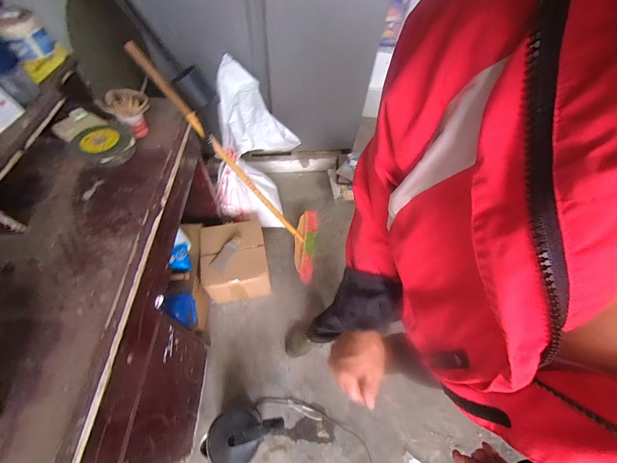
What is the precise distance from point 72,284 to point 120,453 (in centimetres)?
30.6

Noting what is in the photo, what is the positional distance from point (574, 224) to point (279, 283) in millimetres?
1172

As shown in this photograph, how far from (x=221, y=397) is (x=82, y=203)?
0.81 metres

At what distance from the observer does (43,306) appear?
0.42 meters

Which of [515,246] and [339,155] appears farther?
[339,155]

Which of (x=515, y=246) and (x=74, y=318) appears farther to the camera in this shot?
(x=74, y=318)

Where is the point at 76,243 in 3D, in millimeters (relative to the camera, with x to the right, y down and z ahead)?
(-425, 22, 477)

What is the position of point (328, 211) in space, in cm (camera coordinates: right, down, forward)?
(11.1, -11.1, 148.0)

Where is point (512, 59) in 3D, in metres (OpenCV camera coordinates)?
(0.087, -0.073, 0.110)

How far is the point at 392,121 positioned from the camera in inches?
6.71

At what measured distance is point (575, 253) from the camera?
10.4 cm

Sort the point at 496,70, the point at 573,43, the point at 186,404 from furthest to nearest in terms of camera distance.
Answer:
1. the point at 186,404
2. the point at 496,70
3. the point at 573,43

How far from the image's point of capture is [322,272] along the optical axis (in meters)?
1.28

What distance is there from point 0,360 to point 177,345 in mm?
348

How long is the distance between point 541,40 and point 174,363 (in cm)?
81.8

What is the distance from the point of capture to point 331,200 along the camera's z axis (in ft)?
5.01

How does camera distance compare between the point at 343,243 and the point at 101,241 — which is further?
the point at 343,243

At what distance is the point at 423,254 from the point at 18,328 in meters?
0.59

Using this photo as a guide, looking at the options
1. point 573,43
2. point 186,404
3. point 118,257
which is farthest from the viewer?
point 186,404

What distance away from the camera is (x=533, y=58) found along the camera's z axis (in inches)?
4.17

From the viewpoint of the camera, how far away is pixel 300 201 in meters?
1.53

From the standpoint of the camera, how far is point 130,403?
498 mm

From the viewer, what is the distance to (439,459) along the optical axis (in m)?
0.90
